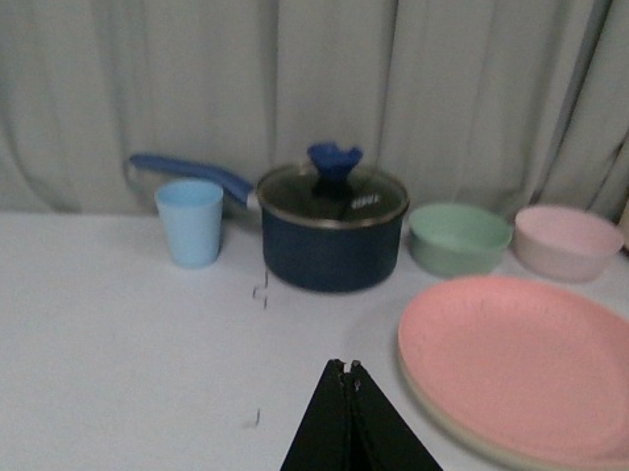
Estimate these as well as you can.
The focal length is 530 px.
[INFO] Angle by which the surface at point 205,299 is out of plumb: 90 deg
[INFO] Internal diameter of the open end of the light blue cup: 0.069 meters
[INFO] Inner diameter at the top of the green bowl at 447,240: 0.113 meters
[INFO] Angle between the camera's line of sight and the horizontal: 30 deg
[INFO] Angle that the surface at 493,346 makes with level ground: 1 deg
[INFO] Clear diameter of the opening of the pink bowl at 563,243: 0.112 meters
